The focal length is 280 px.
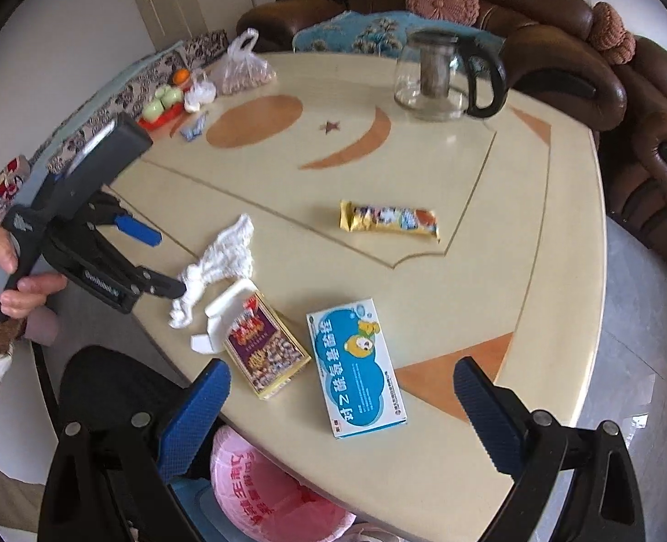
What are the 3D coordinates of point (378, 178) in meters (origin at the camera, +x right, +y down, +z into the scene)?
(0.057, -0.119, 0.347)

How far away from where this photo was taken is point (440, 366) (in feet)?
0.753

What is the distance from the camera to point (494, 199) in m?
0.307

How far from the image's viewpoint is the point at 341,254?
0.984 feet

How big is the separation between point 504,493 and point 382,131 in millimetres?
490

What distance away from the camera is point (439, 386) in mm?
221

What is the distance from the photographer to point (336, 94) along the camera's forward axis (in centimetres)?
48.0

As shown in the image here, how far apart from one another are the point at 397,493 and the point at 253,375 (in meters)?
0.167

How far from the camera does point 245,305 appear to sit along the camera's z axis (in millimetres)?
263

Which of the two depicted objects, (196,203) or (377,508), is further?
(196,203)

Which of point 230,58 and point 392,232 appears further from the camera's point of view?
point 230,58

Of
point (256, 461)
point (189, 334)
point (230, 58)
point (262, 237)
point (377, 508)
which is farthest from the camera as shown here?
point (230, 58)

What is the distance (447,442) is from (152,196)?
0.564 m

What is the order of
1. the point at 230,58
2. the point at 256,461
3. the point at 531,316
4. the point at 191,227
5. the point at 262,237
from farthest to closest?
the point at 230,58, the point at 256,461, the point at 191,227, the point at 262,237, the point at 531,316

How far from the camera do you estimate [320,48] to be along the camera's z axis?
3.213 feet

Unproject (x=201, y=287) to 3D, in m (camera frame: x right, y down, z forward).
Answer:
(-0.148, 0.018, 0.290)

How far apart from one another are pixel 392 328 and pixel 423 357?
0.040 metres

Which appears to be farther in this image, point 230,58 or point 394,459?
point 230,58

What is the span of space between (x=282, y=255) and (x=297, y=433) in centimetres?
18.9

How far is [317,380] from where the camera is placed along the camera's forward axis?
0.241 metres

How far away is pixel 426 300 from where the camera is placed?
0.857ft

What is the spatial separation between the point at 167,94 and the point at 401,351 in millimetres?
836

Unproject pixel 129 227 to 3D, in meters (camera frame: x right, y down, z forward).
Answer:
(-0.205, -0.046, 0.225)
